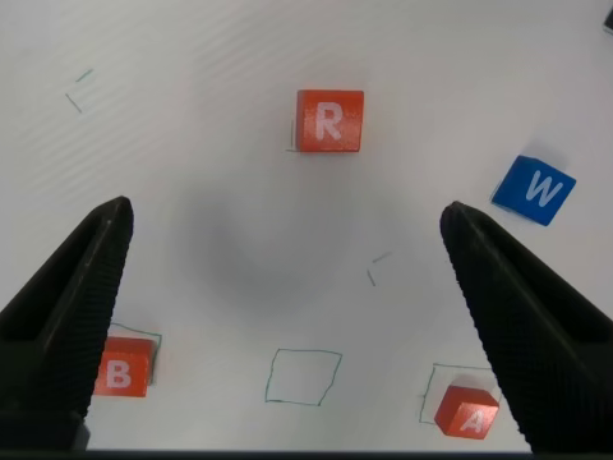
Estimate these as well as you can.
[INFO] width of the square at x=303, y=368 in scene: 1.6 inches.
[INFO] the square at x=303, y=368 z-depth: 10.2 inches.
